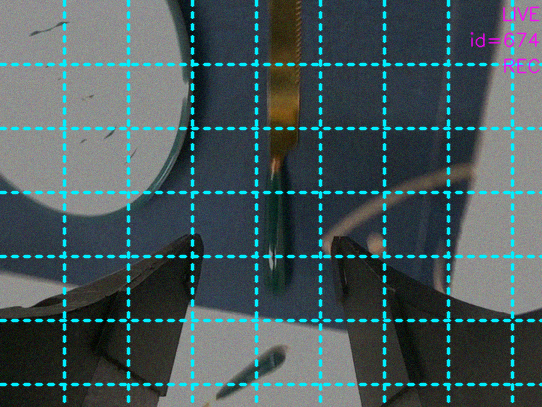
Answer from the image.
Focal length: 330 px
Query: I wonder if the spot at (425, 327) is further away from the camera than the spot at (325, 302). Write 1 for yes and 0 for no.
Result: 0
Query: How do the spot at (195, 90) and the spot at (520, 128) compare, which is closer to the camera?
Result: spot at (520, 128)
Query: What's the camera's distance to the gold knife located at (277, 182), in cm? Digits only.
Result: 18.9
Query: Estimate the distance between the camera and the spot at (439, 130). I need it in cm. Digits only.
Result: 16.0
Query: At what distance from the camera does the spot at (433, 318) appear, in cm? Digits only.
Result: 6.0
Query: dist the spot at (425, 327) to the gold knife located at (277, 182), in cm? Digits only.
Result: 13.6
